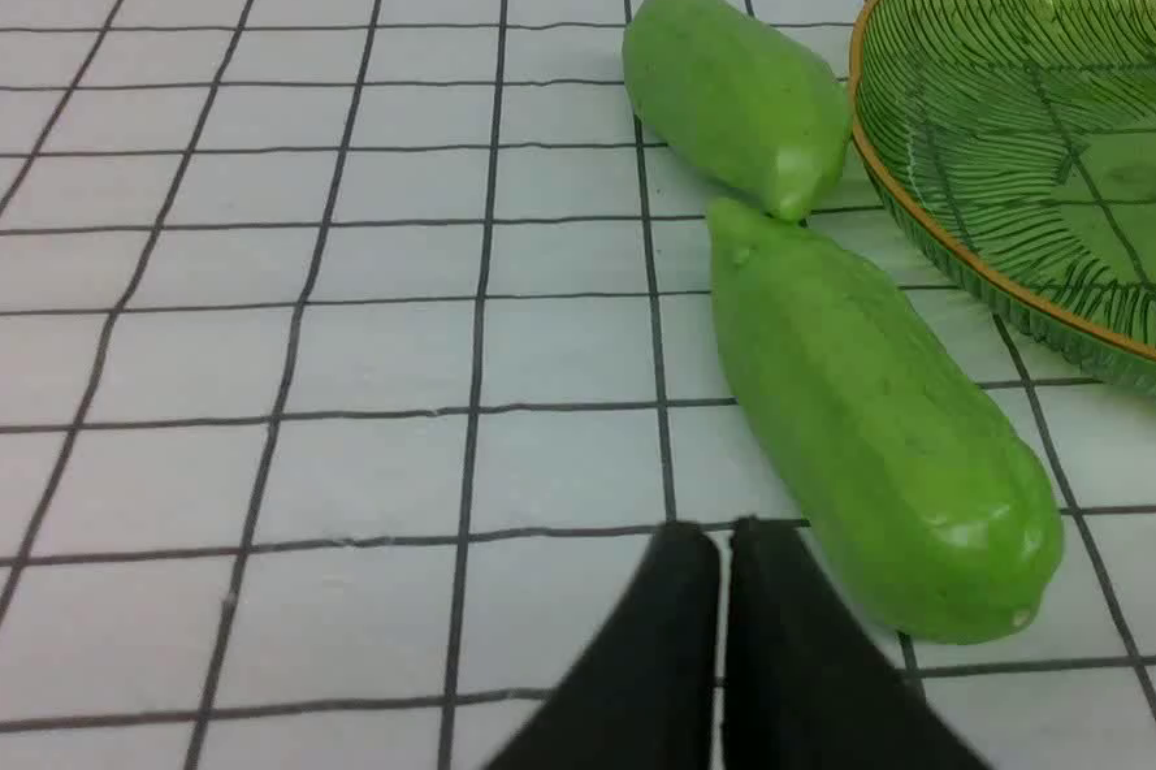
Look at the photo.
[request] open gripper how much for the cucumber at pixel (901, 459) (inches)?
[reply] It measures about 1.8 in.
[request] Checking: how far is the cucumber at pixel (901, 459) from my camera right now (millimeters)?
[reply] Estimated at 232 mm.
